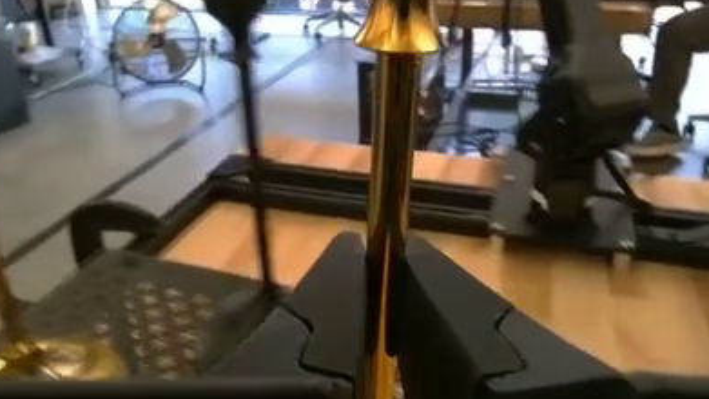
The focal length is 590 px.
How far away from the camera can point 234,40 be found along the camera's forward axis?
19.4cm

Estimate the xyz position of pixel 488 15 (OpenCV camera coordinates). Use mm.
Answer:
(399, -550, 1738)

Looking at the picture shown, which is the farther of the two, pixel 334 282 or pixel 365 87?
pixel 365 87

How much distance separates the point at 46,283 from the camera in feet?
6.520

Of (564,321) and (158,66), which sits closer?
(564,321)

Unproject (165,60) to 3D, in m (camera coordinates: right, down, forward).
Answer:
(-1.290, -0.949, 3.902)

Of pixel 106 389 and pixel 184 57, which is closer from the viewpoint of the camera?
pixel 106 389

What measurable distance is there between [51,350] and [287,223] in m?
0.403

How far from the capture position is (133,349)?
259 millimetres

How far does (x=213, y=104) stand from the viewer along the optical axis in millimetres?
3595

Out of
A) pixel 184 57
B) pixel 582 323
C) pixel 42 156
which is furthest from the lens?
pixel 184 57

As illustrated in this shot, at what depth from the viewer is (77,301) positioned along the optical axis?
28.5 centimetres

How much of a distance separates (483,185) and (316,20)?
4286 mm

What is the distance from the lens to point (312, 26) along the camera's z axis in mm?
4738

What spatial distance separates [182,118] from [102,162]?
2.170 feet

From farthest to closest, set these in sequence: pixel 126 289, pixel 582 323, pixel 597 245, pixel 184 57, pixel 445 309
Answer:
pixel 184 57
pixel 597 245
pixel 582 323
pixel 126 289
pixel 445 309

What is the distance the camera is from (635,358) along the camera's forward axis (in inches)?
18.01

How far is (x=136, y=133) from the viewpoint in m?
3.205

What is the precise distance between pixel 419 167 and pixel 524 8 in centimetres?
111.8

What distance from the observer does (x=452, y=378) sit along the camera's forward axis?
0.069 m

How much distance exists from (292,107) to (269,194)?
9.149 feet

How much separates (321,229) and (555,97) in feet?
0.871

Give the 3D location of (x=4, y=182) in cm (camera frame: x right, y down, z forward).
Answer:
(-163.9, -8.0, 265.9)
